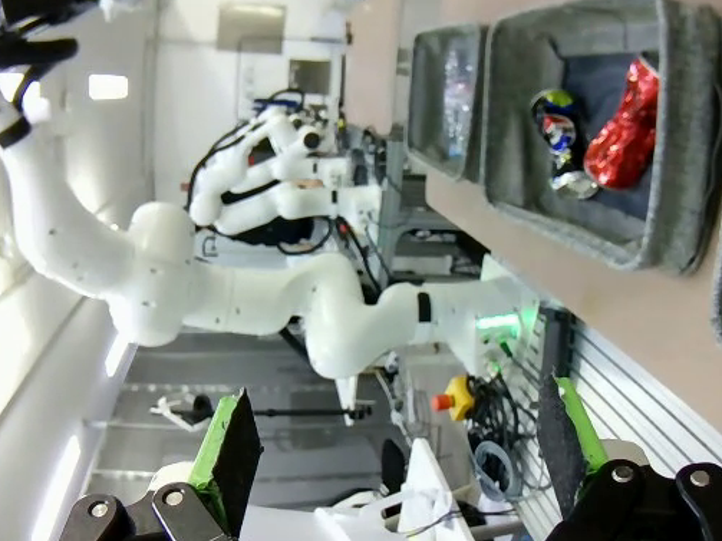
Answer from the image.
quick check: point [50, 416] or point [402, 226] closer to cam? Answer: Point [402, 226].
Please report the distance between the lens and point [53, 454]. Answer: 2.67 m.
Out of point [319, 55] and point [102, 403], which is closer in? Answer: Point [102, 403].
